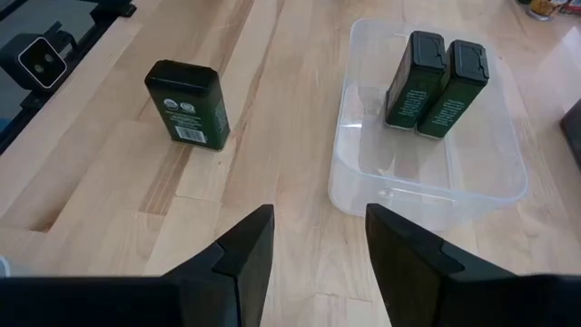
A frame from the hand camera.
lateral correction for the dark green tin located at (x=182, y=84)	Left.
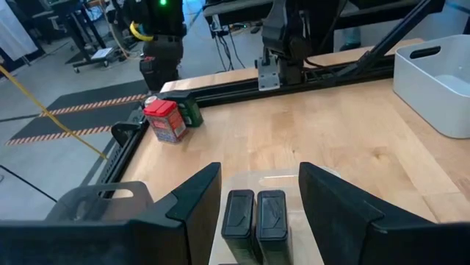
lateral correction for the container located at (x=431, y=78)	Right.
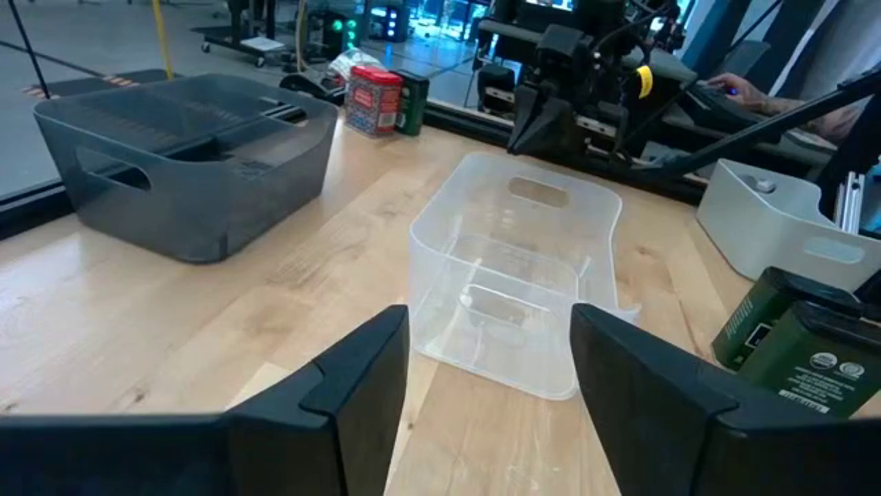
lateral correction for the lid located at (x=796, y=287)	Right.
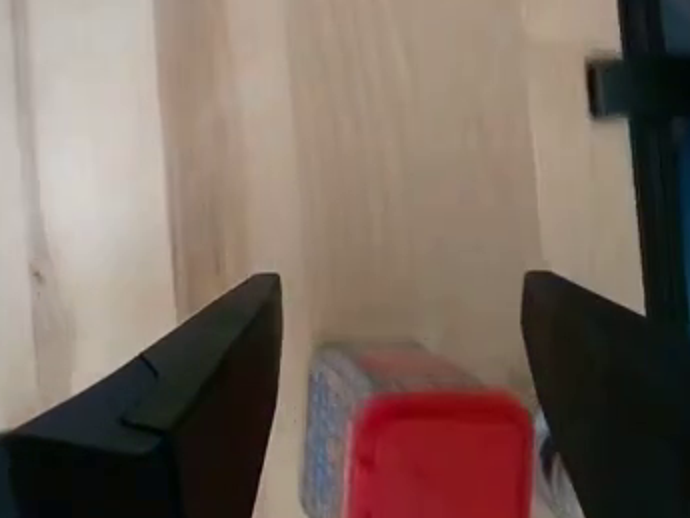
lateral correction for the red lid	Right.
